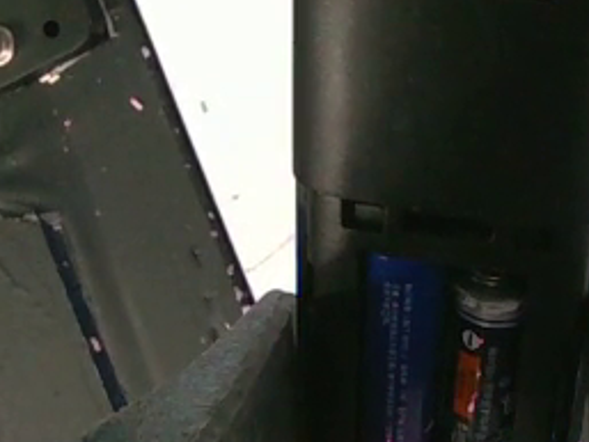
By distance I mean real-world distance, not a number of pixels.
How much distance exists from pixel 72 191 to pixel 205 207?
0.165 feet

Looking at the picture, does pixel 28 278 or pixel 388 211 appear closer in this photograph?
pixel 388 211

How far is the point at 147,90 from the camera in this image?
34.3 centimetres

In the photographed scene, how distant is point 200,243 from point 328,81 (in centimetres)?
23.5

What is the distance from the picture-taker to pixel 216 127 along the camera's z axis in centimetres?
33.7

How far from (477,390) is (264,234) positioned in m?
0.219

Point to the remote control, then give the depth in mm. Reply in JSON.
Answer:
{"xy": [466, 74], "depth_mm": 105}

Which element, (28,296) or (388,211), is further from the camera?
(28,296)

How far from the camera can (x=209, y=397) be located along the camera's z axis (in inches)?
3.87

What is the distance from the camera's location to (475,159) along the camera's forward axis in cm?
10.9

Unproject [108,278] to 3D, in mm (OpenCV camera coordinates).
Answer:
(-63, 20, 357)

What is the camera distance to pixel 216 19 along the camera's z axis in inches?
13.12

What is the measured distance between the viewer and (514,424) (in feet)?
0.389

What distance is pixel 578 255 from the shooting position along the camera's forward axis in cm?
11.4

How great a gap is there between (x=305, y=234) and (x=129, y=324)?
242 millimetres

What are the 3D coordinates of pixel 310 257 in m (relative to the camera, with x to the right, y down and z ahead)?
(0.002, 0.004, 0.121)

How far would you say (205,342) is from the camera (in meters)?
0.345
